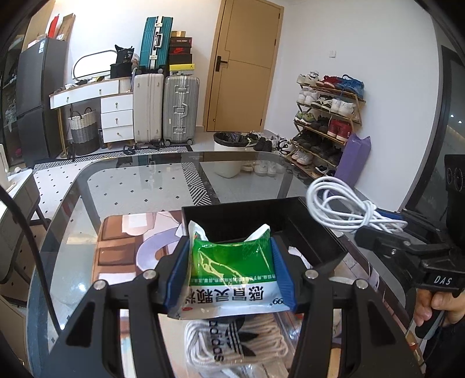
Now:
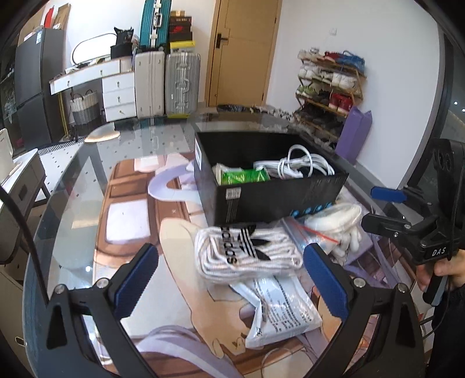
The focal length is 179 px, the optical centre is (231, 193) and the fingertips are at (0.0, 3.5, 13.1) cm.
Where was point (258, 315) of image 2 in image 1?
out of view
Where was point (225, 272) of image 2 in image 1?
[213, 366]
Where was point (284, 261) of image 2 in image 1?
[269, 354]
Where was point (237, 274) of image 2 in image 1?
[224, 366]
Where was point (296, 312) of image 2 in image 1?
out of view
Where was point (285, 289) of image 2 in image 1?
[269, 371]
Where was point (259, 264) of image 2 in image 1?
[244, 359]
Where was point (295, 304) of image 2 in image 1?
out of view
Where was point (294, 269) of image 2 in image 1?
[279, 358]
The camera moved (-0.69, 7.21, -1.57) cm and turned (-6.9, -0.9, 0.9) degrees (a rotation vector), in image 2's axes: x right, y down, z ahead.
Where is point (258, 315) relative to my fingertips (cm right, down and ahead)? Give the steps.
Match in image 1: out of view, so can't triangulate
Depth by eye: about 11.4 cm
Right of the camera: about 2.1 cm
Down from the camera: about 9.5 cm
Offset = (right, down, depth) - fingertips = (2.1, 9.5, 11.4) - (0.0, 3.5, 13.1) = (2.1, 6.0, -1.7) cm
Between the fingers? no
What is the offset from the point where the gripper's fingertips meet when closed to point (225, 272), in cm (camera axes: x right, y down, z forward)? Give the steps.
Match in image 1: (213, 366)
Lens distortion: too large to triangulate
Depth by eye: about 13.0 cm
Right of the camera: about -0.4 cm
Down from the camera: about 6.2 cm
Offset = (right, down, depth) - fingertips = (-0.4, 6.2, 13.0) - (0.0, 3.5, 13.1) = (-0.4, 2.7, -0.1) cm
Between the fingers? no
